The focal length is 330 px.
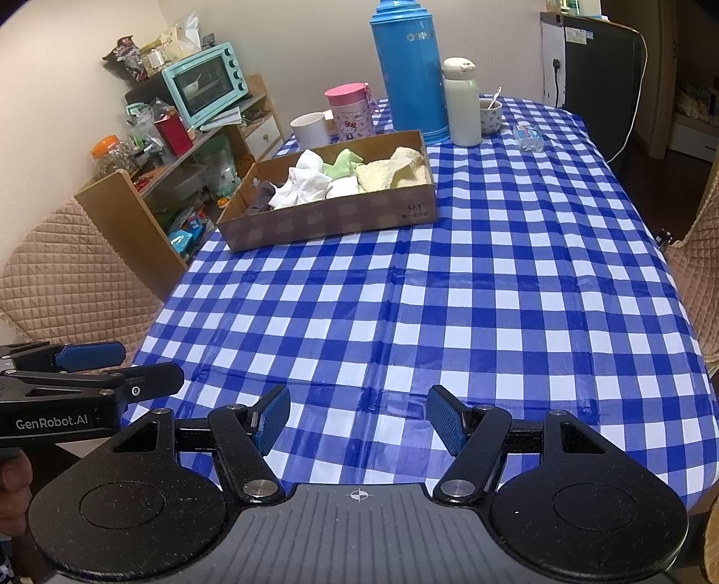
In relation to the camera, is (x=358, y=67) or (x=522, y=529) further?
(x=358, y=67)

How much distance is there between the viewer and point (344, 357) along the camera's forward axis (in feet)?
1.185

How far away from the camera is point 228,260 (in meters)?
0.529

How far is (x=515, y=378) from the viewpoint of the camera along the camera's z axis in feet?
0.982

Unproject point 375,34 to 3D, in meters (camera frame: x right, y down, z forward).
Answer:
(0.032, -0.540, 0.493)

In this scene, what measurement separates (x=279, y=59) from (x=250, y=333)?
1365 mm

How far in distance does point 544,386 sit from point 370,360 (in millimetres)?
182

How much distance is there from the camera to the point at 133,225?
2.780 ft

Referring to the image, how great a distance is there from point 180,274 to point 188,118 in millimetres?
593

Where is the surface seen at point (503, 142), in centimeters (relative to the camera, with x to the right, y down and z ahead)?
(30.4, -35.3, 59.6)

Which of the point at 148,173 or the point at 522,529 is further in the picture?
the point at 148,173

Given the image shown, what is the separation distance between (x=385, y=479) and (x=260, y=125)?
148.5 cm

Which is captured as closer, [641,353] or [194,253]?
[641,353]

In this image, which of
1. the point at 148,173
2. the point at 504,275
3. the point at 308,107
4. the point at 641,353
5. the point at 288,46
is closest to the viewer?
the point at 641,353

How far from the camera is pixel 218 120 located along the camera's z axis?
1073 mm

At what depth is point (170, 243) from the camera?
0.914 meters

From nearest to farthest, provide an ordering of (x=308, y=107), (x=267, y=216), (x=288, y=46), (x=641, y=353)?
1. (x=641, y=353)
2. (x=267, y=216)
3. (x=288, y=46)
4. (x=308, y=107)

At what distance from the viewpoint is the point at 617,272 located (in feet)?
1.120

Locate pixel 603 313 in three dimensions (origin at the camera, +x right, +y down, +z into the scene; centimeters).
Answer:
(28.2, 0.3, 31.3)

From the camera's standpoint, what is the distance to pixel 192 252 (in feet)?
3.422

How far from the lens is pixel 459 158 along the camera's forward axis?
57.7 cm

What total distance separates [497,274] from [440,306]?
0.087m

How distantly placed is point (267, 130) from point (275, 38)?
44.7 centimetres
